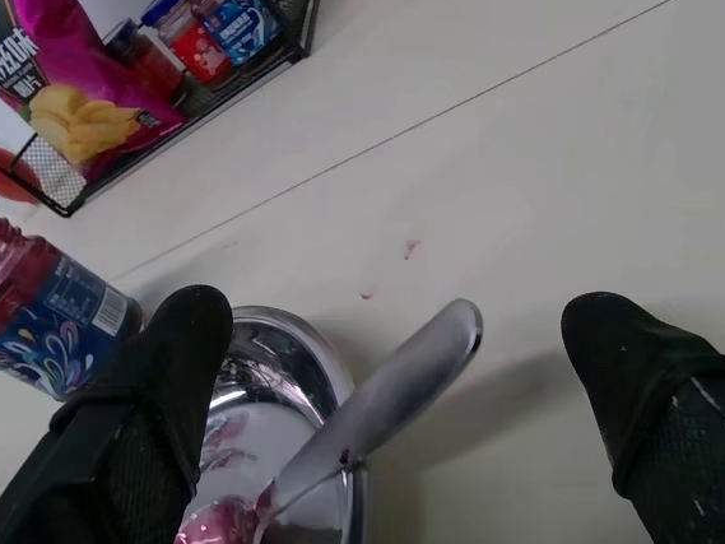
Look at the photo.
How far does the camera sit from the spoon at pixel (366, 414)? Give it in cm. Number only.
9.9
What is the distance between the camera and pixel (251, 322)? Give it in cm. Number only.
14.7
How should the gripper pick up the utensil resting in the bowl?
Grip it by the raised end of its handle and lift it gently so nothing drips.
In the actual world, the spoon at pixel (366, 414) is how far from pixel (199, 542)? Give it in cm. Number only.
6.9
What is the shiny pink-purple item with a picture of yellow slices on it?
A bag of chips
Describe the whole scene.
A gripper with two black fingers is over a pale tabletop marked with a couple of small reddish smears. Near the left finger are a shiny metal bowl with a utensil and some dark pink substance in it, and a glass jar with a blue label. At the top left, a black wire basket holds a snack bag and more jars.
